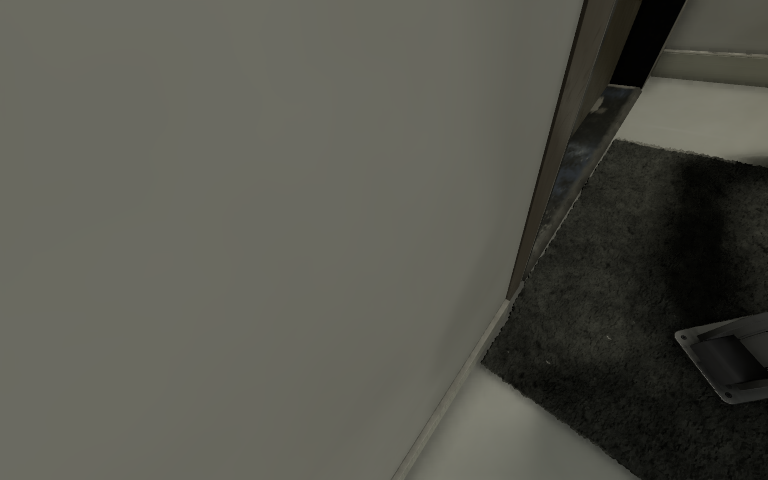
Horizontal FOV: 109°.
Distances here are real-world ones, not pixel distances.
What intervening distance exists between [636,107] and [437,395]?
1087mm

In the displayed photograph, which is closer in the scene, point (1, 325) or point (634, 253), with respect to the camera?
point (1, 325)

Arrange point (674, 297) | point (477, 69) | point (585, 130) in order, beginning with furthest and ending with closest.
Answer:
point (585, 130), point (674, 297), point (477, 69)

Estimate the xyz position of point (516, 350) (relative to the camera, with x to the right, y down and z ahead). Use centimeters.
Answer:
(28.6, 23.9, 59.9)

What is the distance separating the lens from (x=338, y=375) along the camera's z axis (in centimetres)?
14.9

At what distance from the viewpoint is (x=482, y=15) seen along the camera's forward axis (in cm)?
10.7

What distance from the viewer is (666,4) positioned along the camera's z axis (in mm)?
756

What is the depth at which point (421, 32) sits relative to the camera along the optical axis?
87 mm

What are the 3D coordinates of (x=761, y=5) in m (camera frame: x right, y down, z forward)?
(0.983, -0.611, 0.722)

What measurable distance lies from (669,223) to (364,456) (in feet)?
2.756

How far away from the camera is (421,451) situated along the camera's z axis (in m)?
0.554

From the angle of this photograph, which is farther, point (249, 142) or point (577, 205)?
point (577, 205)

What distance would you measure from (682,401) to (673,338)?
0.360 ft

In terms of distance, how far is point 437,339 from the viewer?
28.6 cm

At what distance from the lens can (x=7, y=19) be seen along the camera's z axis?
35 millimetres

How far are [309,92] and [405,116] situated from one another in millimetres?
41

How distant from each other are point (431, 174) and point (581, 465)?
0.643 m

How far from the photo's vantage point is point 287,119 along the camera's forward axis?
0.220ft

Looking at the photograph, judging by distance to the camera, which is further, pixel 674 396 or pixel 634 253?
pixel 634 253

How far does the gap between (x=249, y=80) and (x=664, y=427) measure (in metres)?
0.756

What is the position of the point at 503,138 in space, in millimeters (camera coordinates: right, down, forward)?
(77, -66, 180)

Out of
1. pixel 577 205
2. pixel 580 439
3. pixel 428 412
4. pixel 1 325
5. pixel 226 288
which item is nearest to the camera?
pixel 1 325

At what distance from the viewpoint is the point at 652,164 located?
29.85 inches
